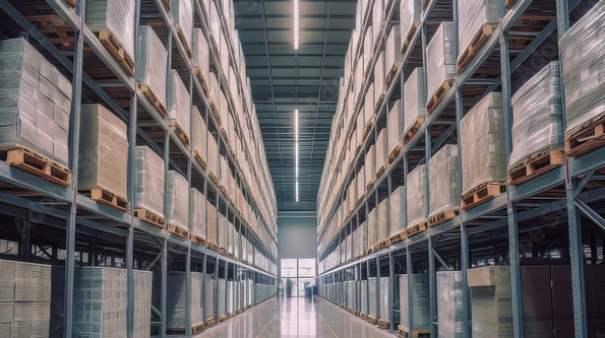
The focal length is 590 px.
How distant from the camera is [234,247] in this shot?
19558 mm

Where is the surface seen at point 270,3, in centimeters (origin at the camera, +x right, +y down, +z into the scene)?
(-115, -599, 2118)

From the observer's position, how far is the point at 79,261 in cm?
1908

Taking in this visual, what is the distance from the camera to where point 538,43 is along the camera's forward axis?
23.5 ft

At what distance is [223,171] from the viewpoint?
55.0 feet

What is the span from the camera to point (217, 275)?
16185mm

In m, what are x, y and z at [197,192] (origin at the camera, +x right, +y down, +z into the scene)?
(-2.30, 0.51, 12.84)

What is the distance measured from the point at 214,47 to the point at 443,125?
21.7 ft

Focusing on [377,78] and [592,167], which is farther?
[377,78]

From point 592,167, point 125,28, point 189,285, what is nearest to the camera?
point 592,167

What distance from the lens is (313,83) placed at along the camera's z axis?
28.3 metres

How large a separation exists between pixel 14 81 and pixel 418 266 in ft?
66.1

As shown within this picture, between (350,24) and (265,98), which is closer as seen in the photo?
(350,24)

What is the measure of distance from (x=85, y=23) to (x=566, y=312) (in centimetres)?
652

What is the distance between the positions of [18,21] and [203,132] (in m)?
7.16

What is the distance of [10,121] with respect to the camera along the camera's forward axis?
201 inches

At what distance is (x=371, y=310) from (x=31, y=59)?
1266 cm

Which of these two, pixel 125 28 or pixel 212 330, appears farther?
pixel 212 330

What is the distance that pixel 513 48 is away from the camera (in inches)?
281

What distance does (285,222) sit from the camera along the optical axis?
54932 mm

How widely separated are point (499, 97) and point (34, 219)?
683 centimetres

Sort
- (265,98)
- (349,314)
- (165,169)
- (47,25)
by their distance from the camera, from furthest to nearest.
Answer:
(265,98) → (349,314) → (165,169) → (47,25)

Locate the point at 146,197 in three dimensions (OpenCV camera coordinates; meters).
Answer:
(-2.34, 0.43, 8.82)
